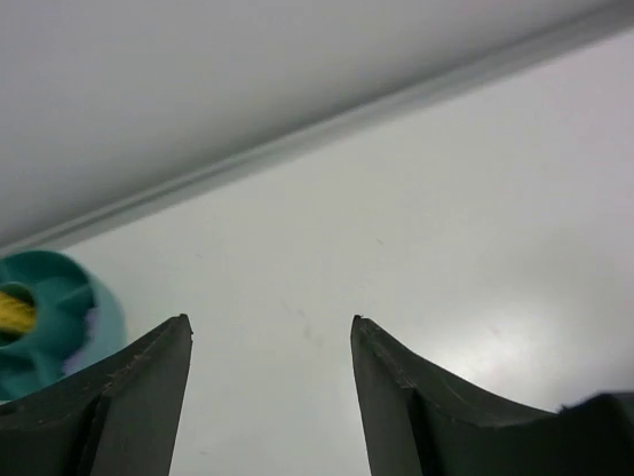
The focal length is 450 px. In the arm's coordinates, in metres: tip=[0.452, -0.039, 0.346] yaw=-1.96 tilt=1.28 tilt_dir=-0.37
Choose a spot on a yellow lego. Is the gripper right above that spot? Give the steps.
Yellow lego: at (4, 312)
Where the gripper would land: (304, 422)
Gap right in the picture ~ -0.267 m
Gap up in the picture ~ 0.086 m
Picture right, in the arm's axes = (cos(yaw), sin(yaw)) = (cos(-1.96), sin(-1.96)) = (-0.379, -0.925)
Picture up, in the arm's axes = (-sin(yaw), cos(yaw)) = (0.925, -0.379)
Move = gap right * picture right + gap up * picture up = -0.267 * (-0.379, -0.925) + 0.086 * (0.925, -0.379) = (0.181, 0.214) m
Goal = tip + move = (0.452, -0.039) + (0.181, 0.214) = (0.633, 0.175) m
Distance to move = sqrt(0.181**2 + 0.214**2) = 0.280 m
Lined up (within 0.02 m)? 0.280 >= 0.02, so no
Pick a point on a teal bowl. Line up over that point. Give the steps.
Teal bowl: at (77, 330)
Where the gripper would land: (304, 422)
Gap right in the picture ~ -0.228 m
Gap up in the picture ~ 0.087 m
Picture right, in the arm's axes = (cos(yaw), sin(yaw)) = (cos(-1.96), sin(-1.96)) = (-0.379, -0.925)
Picture up, in the arm's axes = (-sin(yaw), cos(yaw)) = (0.925, -0.379)
Move = gap right * picture right + gap up * picture up = -0.228 * (-0.379, -0.925) + 0.087 * (0.925, -0.379) = (0.167, 0.178) m
Goal = tip + move = (0.452, -0.039) + (0.167, 0.178) = (0.619, 0.139) m
Distance to move = sqrt(0.167**2 + 0.178**2) = 0.244 m
Lined up already (within 0.02 m)? 0.244 >= 0.02, so no
